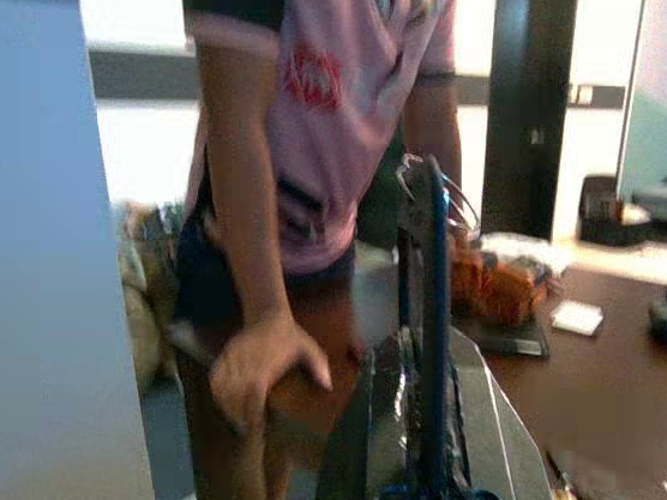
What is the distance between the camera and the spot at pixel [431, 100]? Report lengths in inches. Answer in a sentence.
The camera depth at the spot at pixel [431, 100] is 28.0 in.
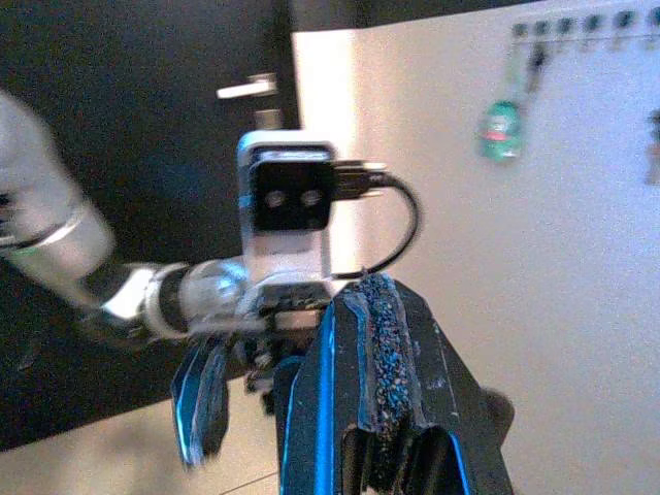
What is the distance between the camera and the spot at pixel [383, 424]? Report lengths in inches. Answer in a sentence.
The camera depth at the spot at pixel [383, 424] is 2.7 in.
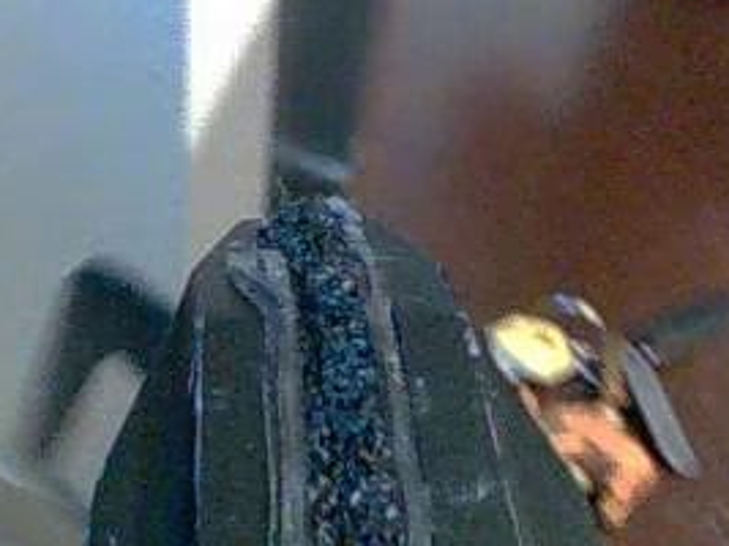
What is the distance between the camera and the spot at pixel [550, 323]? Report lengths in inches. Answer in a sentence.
The camera depth at the spot at pixel [550, 323] is 14.9 in.
